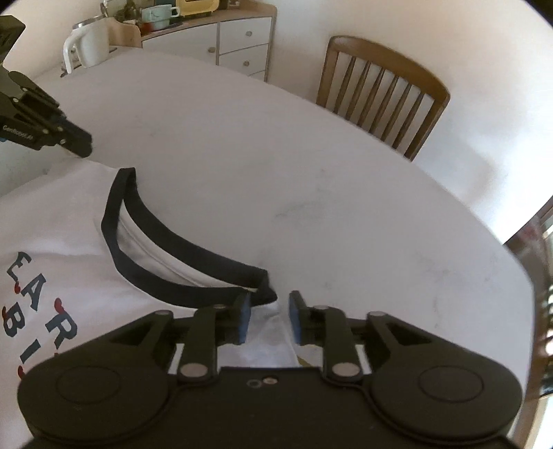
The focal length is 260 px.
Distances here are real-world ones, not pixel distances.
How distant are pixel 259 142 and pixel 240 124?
0.042 m

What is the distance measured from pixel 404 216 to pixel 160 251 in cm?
22.6

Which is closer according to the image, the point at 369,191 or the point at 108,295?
the point at 108,295

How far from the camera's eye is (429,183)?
0.906ft

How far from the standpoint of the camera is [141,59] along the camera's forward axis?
0.400 metres

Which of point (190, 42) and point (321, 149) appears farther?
point (190, 42)

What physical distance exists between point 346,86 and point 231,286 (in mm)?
884

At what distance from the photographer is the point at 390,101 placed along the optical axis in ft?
2.418

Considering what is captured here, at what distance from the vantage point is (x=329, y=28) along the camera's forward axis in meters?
0.682

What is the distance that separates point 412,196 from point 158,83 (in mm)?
411

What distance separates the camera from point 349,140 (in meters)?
0.294

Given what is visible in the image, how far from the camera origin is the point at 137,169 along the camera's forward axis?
0.757 ft

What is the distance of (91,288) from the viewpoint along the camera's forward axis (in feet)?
0.531

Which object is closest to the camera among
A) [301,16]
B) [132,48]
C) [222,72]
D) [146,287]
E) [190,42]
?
[146,287]

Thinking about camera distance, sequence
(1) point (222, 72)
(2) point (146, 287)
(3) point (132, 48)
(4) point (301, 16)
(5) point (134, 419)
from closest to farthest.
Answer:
(5) point (134, 419)
(2) point (146, 287)
(1) point (222, 72)
(3) point (132, 48)
(4) point (301, 16)

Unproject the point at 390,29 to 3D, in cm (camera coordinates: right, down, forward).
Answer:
(37.5, -68.0, 57.2)

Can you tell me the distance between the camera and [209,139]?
0.870ft

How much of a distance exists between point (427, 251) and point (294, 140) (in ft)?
0.612

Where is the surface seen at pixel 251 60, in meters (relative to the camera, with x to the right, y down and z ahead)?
(-0.093, -0.677, 0.817)

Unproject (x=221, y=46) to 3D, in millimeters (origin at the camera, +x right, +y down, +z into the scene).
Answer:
(-177, -629, 663)

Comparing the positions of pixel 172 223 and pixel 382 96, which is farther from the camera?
pixel 382 96

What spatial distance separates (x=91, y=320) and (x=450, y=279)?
31.4 cm

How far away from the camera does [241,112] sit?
11.80 inches
